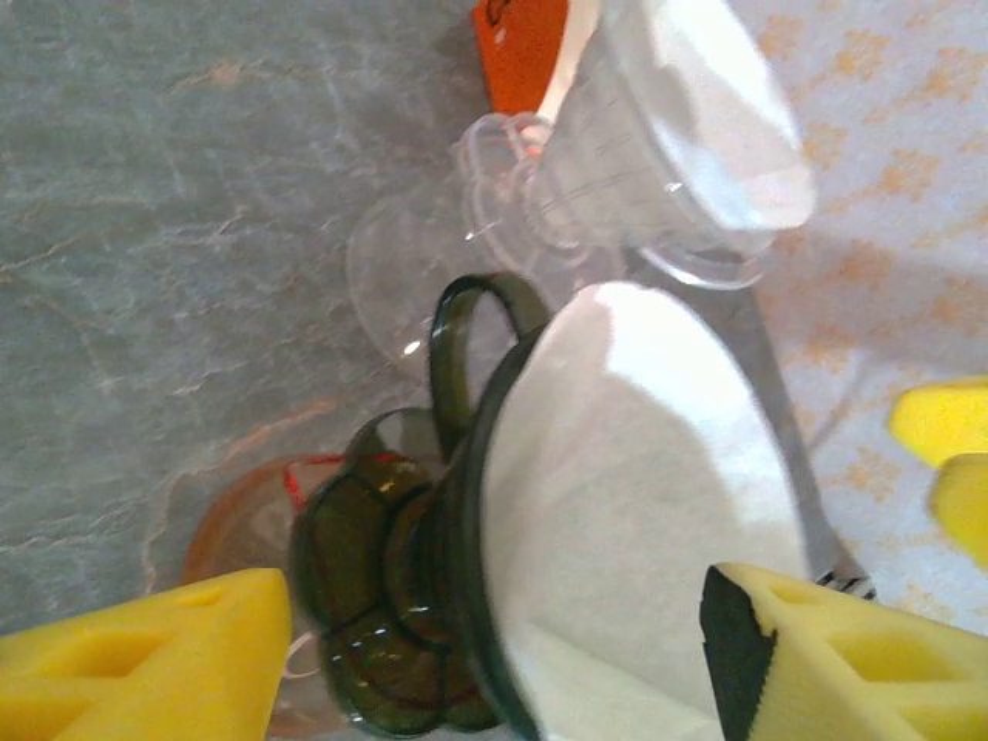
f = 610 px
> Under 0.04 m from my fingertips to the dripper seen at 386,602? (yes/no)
No
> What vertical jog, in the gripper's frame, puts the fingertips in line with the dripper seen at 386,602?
0.058 m down
